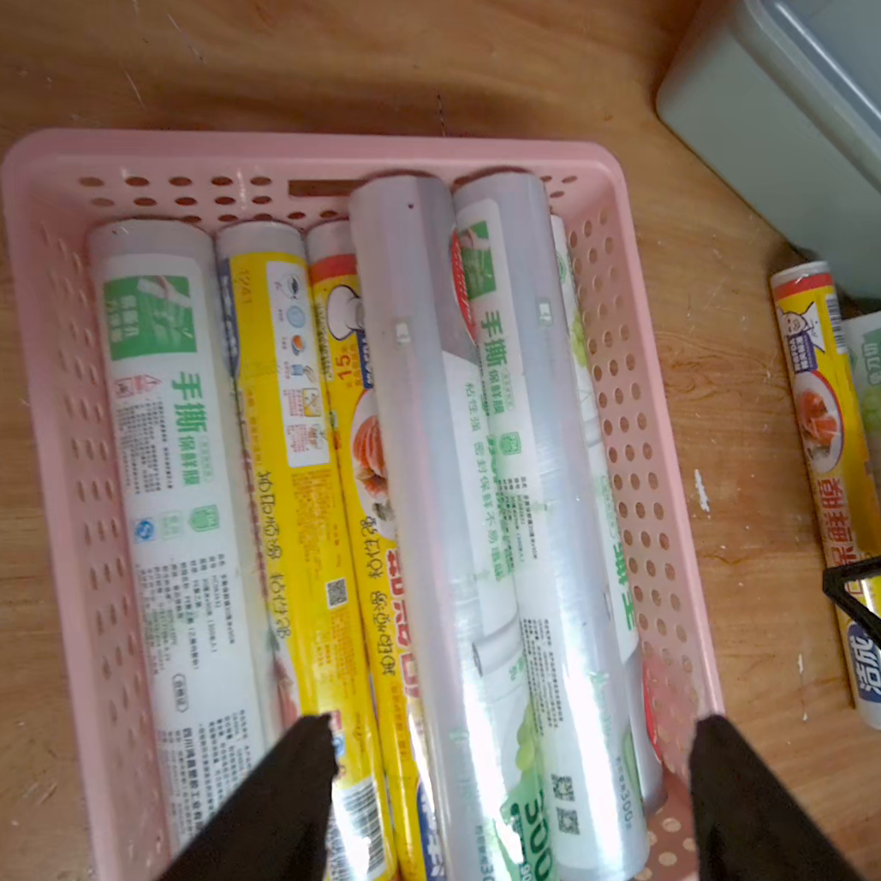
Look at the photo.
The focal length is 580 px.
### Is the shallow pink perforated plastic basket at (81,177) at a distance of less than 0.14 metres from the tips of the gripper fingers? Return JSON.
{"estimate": false}

